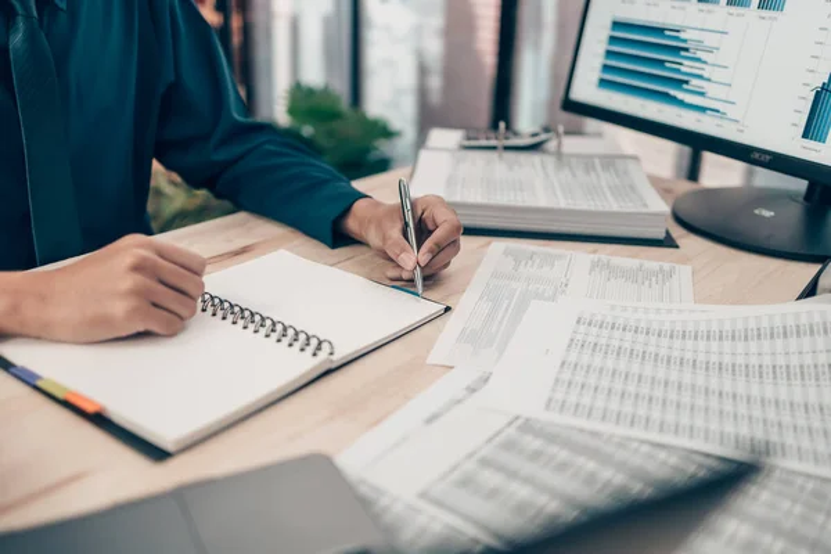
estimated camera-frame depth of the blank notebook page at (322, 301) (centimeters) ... 96
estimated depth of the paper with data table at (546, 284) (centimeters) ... 104
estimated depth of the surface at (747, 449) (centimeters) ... 79
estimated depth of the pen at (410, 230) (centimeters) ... 103
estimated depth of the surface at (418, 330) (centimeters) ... 94
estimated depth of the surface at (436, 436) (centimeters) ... 79
